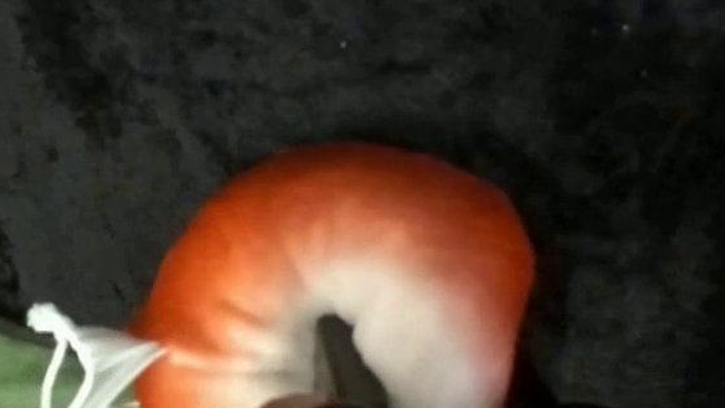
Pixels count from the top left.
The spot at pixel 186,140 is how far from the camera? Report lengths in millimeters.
194 mm
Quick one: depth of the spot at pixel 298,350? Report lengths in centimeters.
15.7 cm
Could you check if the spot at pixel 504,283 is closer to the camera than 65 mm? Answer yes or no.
no
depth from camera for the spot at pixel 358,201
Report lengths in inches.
6.2 in
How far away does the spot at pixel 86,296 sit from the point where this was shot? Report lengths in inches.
8.2 in
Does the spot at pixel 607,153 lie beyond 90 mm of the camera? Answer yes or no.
yes
